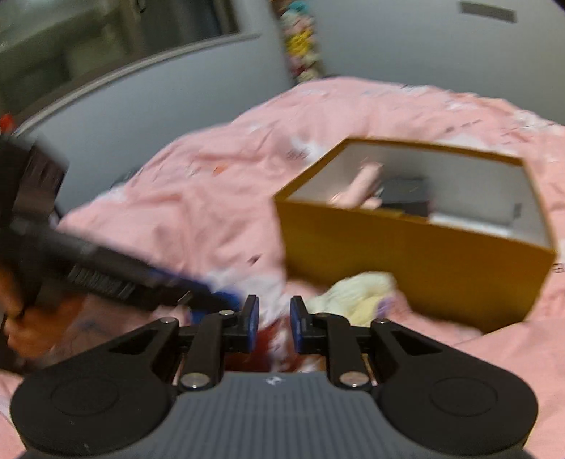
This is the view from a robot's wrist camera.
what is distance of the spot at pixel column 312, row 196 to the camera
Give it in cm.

around 36.0 centimetres

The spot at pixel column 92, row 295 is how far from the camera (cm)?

around 10.2 centimetres

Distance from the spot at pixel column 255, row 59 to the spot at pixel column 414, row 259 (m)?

around 1.957 metres

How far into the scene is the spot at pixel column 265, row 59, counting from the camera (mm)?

around 1753 millimetres

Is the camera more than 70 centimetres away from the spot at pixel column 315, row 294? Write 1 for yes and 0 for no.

0

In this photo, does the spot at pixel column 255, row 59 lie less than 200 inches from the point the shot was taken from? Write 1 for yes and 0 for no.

1

